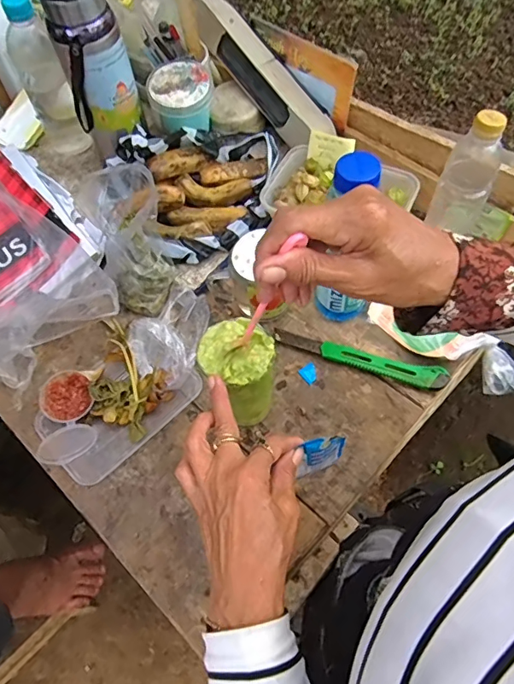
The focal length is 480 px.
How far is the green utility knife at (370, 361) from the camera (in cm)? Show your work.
Opposite edges: (275, 339), (449, 380)
Physical size across the line of sight ≈ 20.3 cm
Size in the image = √((449 − 275)² + (380 − 339)²) = 179 px
Depth = focal length × physical size ÷ size in the image = 480 × 20.3 ÷ 179 = 54.4 cm
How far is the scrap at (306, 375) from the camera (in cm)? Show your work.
Opposite edges: (303, 366), (315, 383)
Physical size across the line of sight ≈ 2.3 cm
Size in the image = √((315 − 303)² + (383 − 366)²) = 21 px
Depth = focal length × physical size ÷ size in the image = 480 × 2.3 ÷ 21 = 52.6 cm
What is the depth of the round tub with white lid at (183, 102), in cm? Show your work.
Opposite edges: (178, 60), (178, 131)
Physical size across the line of sight ≈ 9.3 cm
Size in the image = 131 − 60 = 71 px
Depth = focal length × physical size ÷ size in the image = 480 × 9.3 ÷ 71 = 62.9 cm
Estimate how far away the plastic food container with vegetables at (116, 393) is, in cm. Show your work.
Opposite edges: (192, 365), (77, 483)
Physical size across the line of sight ≈ 18.2 cm
Size in the image = √((192 − 77)² + (483 − 365)²) = 165 px
Depth = focal length × physical size ÷ size in the image = 480 × 18.2 ÷ 165 = 52.9 cm
